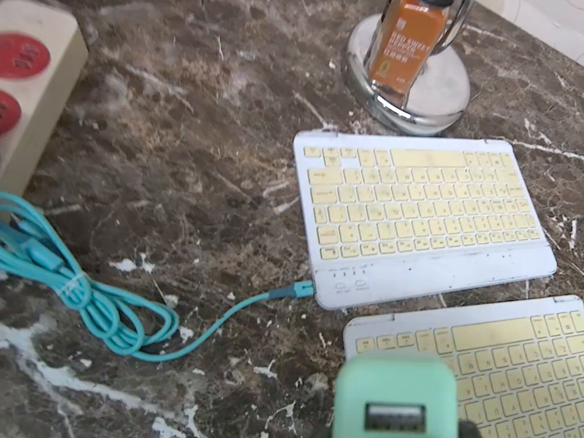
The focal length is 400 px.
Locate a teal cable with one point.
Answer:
[74, 274]

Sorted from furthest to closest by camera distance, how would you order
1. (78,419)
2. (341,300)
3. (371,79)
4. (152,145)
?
(371,79) > (152,145) > (341,300) > (78,419)

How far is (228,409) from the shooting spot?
10.46 inches

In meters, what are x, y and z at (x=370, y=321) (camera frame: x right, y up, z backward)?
(0.060, -0.072, -0.294)

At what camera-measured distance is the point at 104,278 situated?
0.953ft

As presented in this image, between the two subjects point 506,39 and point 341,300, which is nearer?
point 341,300

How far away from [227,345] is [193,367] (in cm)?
2.3

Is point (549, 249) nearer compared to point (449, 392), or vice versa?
point (449, 392)

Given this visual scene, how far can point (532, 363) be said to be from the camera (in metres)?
0.299

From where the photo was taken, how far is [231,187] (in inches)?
13.02

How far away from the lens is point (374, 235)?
1.067 feet

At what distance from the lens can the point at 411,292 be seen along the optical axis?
1.015 ft

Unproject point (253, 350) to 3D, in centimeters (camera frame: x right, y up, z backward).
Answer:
(-2.3, -8.2, -28.3)

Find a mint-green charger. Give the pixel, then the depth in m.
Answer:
(394,377), 0.079 m

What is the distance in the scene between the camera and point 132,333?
27.4 cm

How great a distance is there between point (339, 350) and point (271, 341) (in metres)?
0.049

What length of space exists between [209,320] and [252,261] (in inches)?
1.88

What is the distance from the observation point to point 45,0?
0.374 m

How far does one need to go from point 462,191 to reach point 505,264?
77 mm
